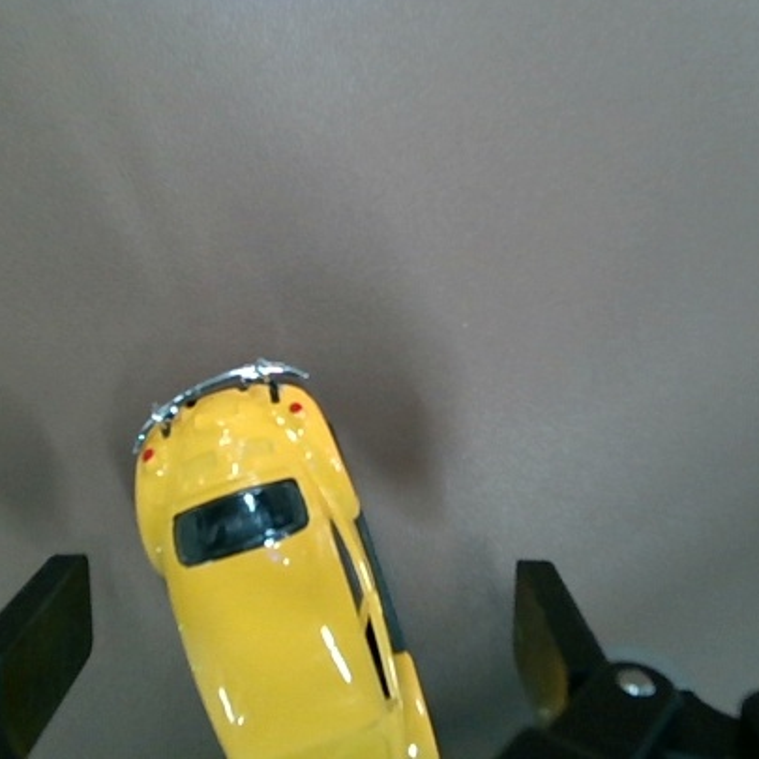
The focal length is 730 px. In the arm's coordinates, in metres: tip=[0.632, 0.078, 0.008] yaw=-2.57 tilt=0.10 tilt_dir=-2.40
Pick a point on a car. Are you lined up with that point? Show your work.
Car: at (268, 591)
Where the gripper would land: (309, 576)
Error right in the picture ≈ -0.009 m
Error up in the picture ≈ 0.007 m (as if seen from straight overhead; perspective puts the point's pixel below the landing spot)
Picture right, in the arm's axes = (cos(yaw), sin(yaw)) = (cos(-2.57), sin(-2.57)) = (-0.841, -0.541)
Picture up, in the arm's axes = (-sin(yaw), cos(yaw)) = (0.541, -0.841)
Move = error right * picture right + error up * picture up = -0.009 * (-0.841, -0.541) + 0.007 * (0.541, -0.841) = (0.011, -0.001) m
Goal = tip + move = (0.632, 0.078) + (0.011, -0.001) = (0.643, 0.077) m
Length of the move = sqrt(0.011^2 + (-0.001)^2) = 0.011 m
Lined up (within 0.02 m)? 0.011 < 0.02, so yes
